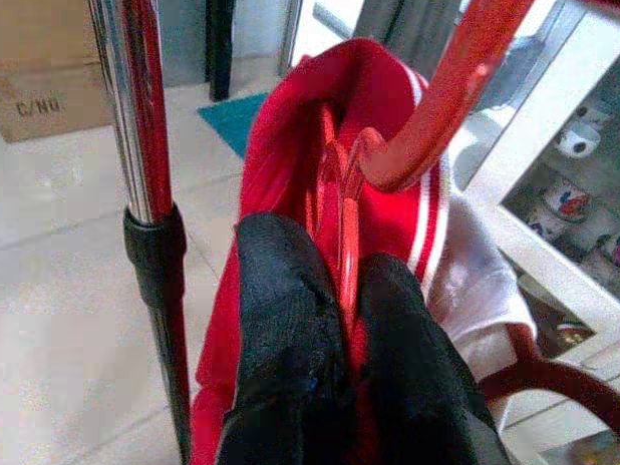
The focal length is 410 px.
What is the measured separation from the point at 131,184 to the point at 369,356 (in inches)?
5.88

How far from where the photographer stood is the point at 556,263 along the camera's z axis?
638 millimetres

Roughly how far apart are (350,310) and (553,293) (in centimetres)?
71.5

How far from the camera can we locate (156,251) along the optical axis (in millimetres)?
210

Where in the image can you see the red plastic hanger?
[350, 235]

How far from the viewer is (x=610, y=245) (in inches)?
25.28

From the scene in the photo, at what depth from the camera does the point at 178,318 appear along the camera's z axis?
27.7 centimetres

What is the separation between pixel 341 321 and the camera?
67 mm

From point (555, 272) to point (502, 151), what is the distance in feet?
0.701

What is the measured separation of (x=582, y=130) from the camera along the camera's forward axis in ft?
1.851

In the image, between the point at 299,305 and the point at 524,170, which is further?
the point at 524,170

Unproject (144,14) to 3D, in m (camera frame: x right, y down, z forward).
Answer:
(-0.054, -0.071, 0.130)

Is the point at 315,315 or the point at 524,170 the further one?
the point at 524,170

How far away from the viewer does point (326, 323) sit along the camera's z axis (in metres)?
0.062

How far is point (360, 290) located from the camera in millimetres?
75

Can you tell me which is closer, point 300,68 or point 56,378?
point 300,68

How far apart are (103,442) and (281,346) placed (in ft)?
2.994

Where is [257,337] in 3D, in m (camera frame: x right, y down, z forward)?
(-0.008, 0.016, 0.062)
